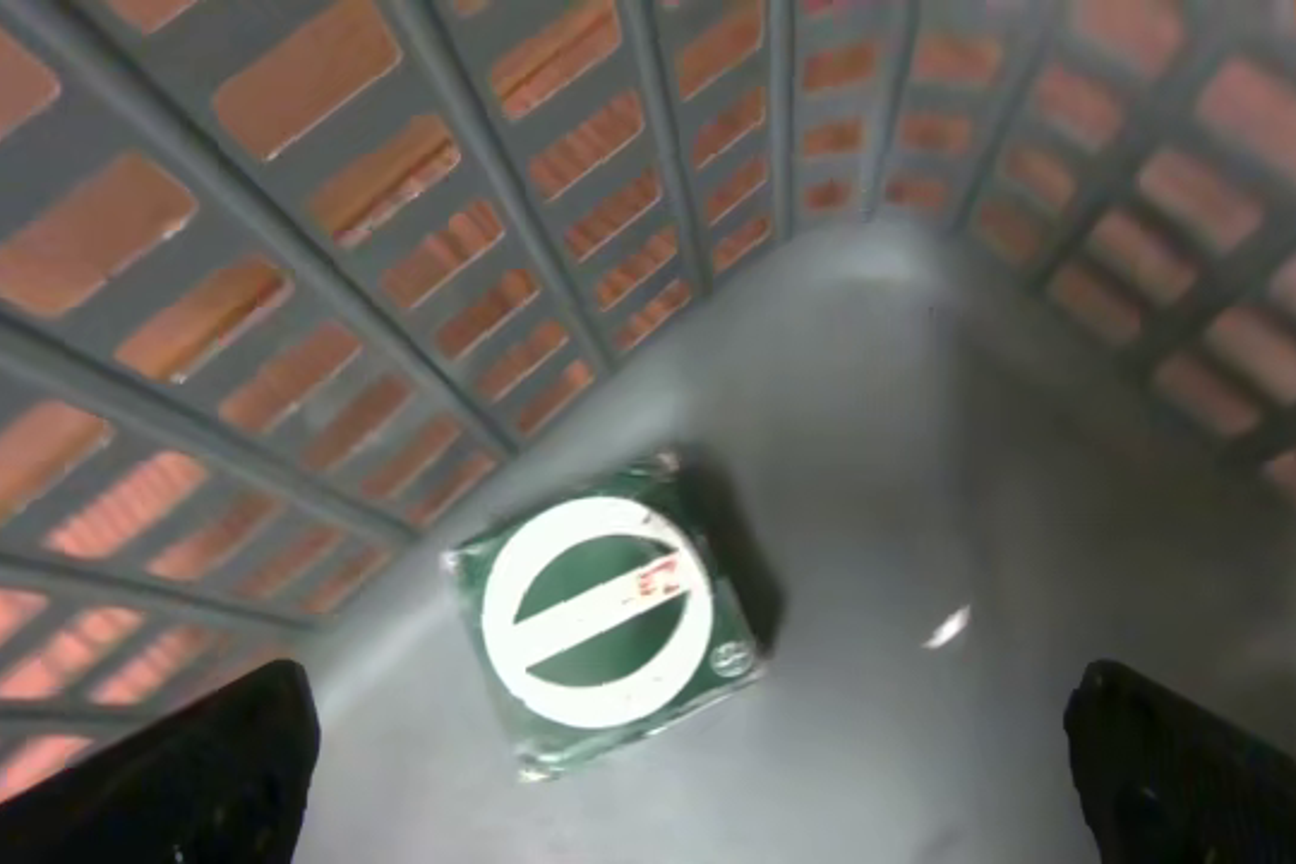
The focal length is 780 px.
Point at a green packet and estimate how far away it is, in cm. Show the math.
Location: (613, 639)
Edges: (484, 667), (724, 563)
Size in pixels = √((724 - 484)² + (667 - 563)²) = 262 px
Actual size ≈ 6.5 cm
Depth = focal length · actual size / size in pixels = 780 · 6.5 / 262 = 19.4 cm
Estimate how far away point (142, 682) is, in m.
0.175
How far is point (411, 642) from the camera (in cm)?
21.7
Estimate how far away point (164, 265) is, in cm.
11.0
